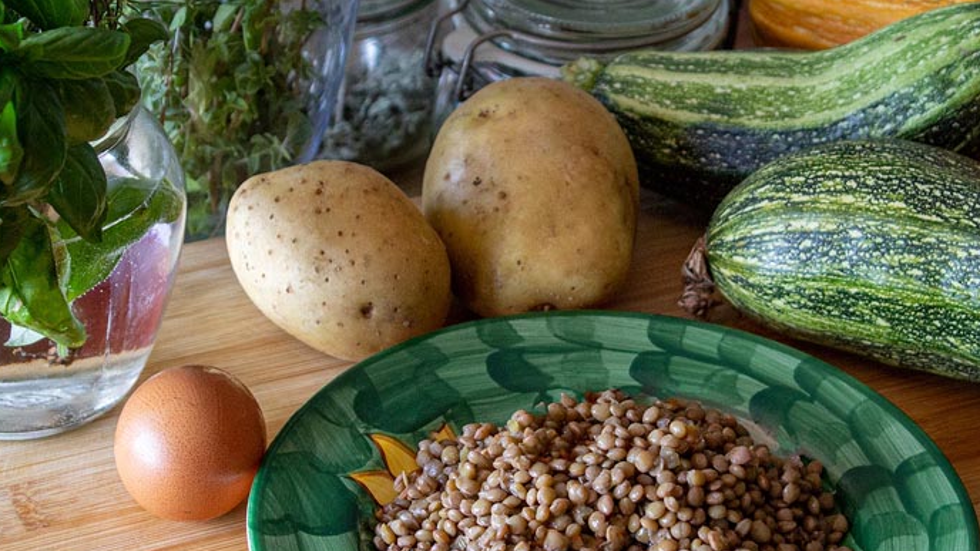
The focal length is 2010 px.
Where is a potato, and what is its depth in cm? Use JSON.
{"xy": [533, 197], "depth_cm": 70.1}
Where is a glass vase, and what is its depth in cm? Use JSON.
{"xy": [254, 73], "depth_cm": 70.7}
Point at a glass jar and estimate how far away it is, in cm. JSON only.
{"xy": [33, 368], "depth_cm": 65.2}
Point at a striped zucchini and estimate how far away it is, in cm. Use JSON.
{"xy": [814, 94], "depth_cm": 75.2}
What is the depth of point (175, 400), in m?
0.635
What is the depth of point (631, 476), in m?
0.618
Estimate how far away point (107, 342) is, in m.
0.657
